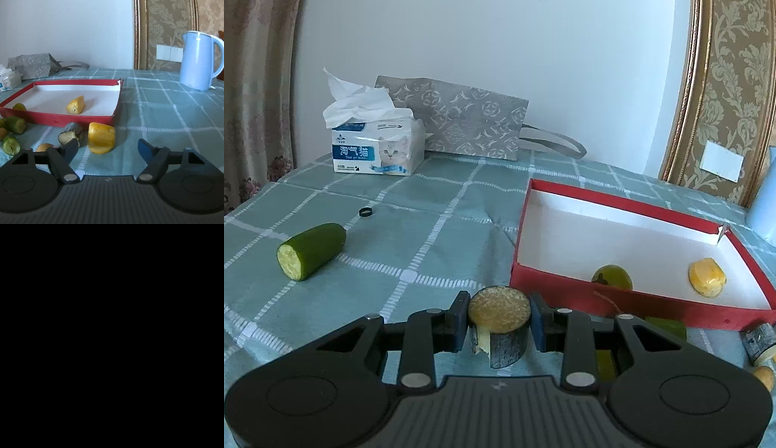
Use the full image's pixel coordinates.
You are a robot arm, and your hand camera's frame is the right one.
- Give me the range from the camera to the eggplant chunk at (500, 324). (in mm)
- 120 mm
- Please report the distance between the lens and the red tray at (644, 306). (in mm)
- 189 mm
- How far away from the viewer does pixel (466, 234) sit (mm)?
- 284 mm
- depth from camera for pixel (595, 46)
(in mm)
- 640 mm
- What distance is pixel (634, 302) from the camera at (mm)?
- 189 mm
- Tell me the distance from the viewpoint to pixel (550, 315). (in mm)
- 107 mm
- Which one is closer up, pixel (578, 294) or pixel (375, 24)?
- pixel (578, 294)
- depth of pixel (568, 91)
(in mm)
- 712 mm
